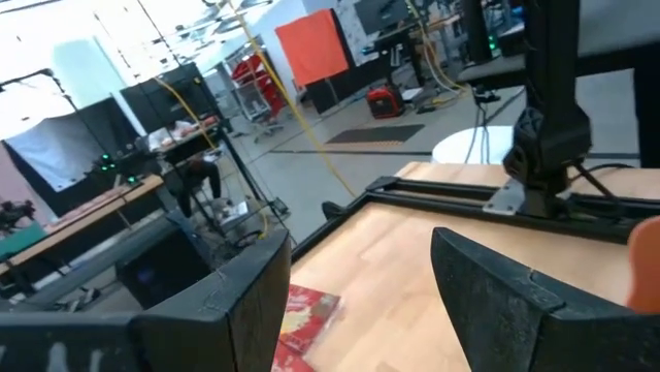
Point (41, 248) has a depth from the camera of 2.05 m.
The depth of point (70, 23) is 3.91 m.
The camera depth at point (288, 331) is 0.49 m.
Point (557, 129) has a depth from the camera of 0.40 m.
When point (124, 156) and point (383, 130) are compared by distance to the camera, the closer is point (124, 156).
